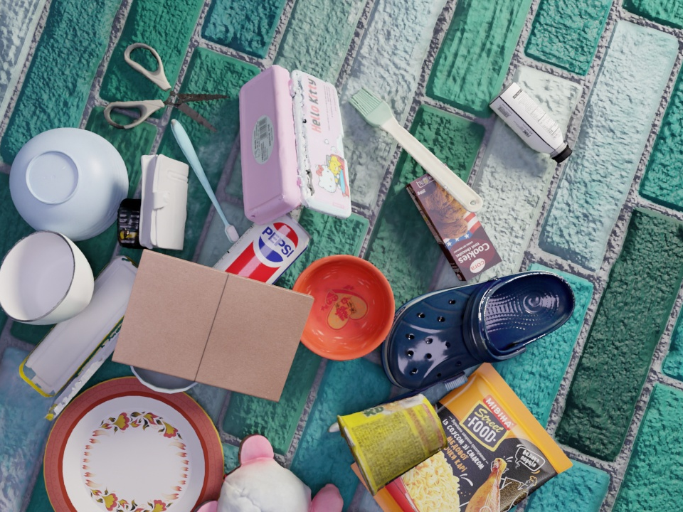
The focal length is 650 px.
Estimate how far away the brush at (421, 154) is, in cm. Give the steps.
Edges: (356, 92), (476, 211)
Real span across the line of sight: about 21.2 cm
Span in the image = sqrt((476 - 356)^2 + (211 - 92)^2) = 169 px
Distance = focal length * real span / span in the image = 650 * 21.2 / 169 = 81.5 cm
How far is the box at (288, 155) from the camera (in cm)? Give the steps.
Edges: (272, 65), (272, 220)
Real span across the line of sight: about 19.1 cm
Span in the image = 220 - 65 = 155 px
Distance = focal length * real span / span in the image = 650 * 19.1 / 155 = 80.1 cm
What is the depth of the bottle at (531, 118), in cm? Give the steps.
Edges: (500, 92), (567, 158)
Real span across the line of sight: about 11.8 cm
Span in the image = sqrt((567 - 500)^2 + (158 - 92)^2) = 94 px
Distance = focal length * real span / span in the image = 650 * 11.8 / 94 = 81.6 cm
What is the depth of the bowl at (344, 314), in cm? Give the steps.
Edges: (344, 255), (344, 361)
Real span across the line of sight: about 13.3 cm
Span in the image = 361 - 255 = 106 px
Distance = focal length * real span / span in the image = 650 * 13.3 / 106 = 81.6 cm
